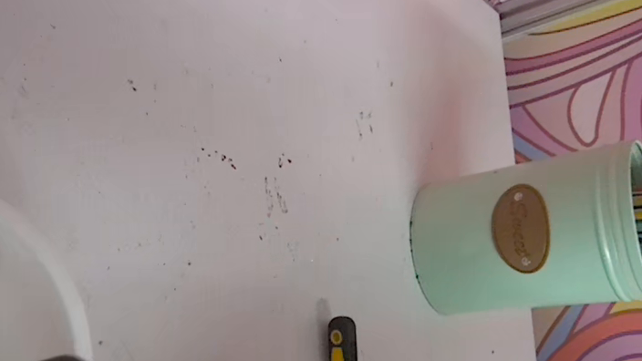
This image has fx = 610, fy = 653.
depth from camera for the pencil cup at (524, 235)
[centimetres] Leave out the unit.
42.5
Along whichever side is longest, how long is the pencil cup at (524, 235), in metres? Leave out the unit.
0.153
